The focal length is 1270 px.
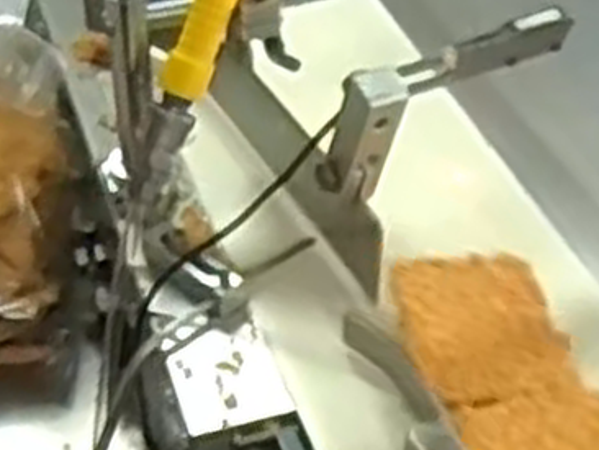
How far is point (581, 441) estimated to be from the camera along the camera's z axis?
1.750 feet

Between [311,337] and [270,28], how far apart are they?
0.15 meters

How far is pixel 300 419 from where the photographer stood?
55.4cm

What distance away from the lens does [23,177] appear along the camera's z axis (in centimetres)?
69.6

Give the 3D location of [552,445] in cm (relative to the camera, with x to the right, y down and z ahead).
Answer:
(10.3, 8.9, 53.1)

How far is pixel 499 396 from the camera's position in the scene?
1.794 feet

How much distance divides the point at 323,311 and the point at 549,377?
107mm

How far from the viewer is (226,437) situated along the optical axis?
55.4cm

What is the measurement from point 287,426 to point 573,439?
119 mm

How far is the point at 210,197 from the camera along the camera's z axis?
0.66 m

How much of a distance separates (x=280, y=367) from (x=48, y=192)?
0.702 feet

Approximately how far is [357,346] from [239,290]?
63 millimetres

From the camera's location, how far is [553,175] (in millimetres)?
682

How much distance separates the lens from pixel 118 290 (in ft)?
2.05

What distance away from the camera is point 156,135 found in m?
0.60

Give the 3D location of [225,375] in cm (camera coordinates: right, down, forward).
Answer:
(-3.3, 6.7, 57.2)

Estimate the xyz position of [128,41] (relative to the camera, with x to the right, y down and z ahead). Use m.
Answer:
(-0.082, -0.088, 0.604)
